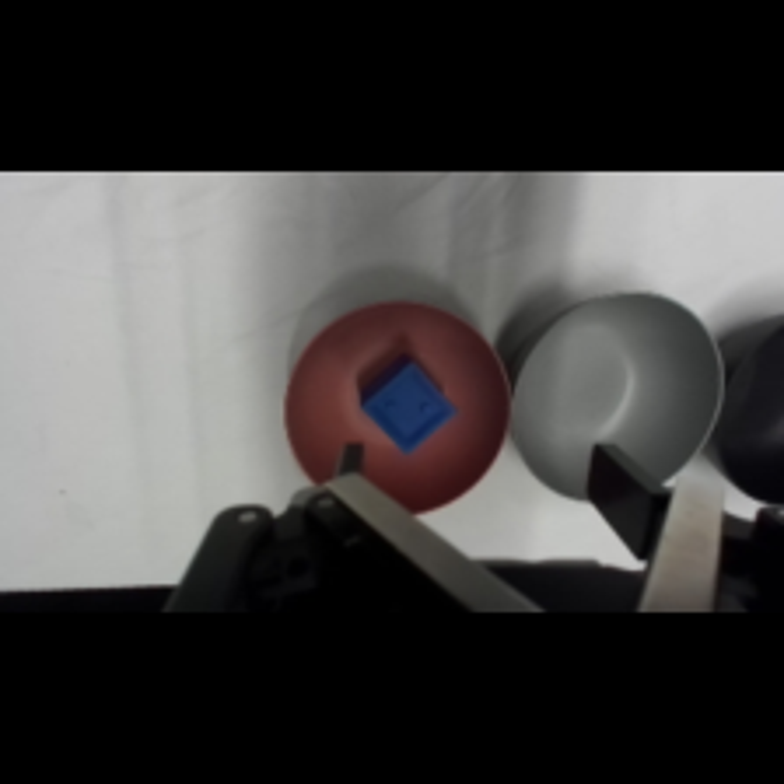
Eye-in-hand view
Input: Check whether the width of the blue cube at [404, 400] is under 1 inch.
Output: nope
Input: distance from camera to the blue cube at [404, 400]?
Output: 12.8 inches or so.
